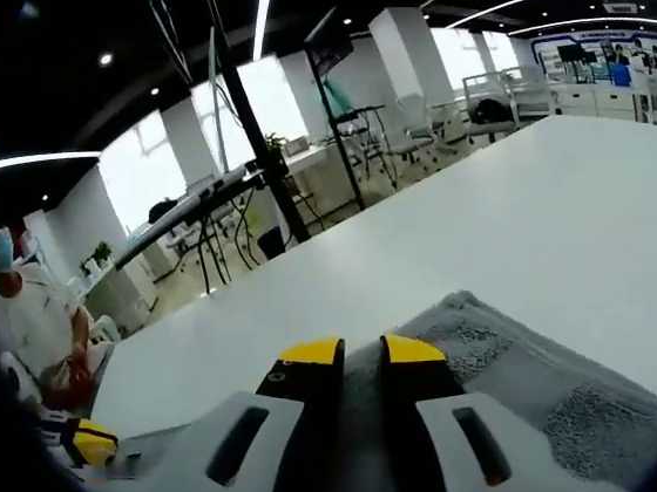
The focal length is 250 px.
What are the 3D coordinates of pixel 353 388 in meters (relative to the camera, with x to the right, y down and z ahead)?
(0.012, 0.080, 0.123)

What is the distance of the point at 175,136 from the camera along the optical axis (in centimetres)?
359.2

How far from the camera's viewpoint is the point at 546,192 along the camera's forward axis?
19.1 cm

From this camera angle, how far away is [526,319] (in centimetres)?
10.6

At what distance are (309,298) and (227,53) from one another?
544mm

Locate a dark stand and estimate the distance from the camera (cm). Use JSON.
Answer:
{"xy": [248, 117], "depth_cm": 46.5}

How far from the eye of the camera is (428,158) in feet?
9.692

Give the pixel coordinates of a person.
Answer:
(31,305)

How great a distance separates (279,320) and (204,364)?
88 millimetres

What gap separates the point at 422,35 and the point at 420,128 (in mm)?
2098

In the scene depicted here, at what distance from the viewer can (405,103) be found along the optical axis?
268.0 cm

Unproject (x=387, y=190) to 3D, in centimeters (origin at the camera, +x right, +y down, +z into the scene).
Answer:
(65.1, -61.5, 264.6)

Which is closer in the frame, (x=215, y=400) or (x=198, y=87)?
(x=215, y=400)

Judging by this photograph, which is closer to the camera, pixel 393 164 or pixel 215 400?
pixel 215 400

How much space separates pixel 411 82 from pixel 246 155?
3016 millimetres

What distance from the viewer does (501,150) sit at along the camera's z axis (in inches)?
13.83

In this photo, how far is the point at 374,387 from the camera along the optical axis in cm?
11.8

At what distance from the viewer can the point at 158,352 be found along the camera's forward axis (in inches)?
9.27

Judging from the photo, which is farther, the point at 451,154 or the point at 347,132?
the point at 451,154

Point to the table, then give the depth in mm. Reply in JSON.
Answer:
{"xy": [529, 234], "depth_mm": 159}
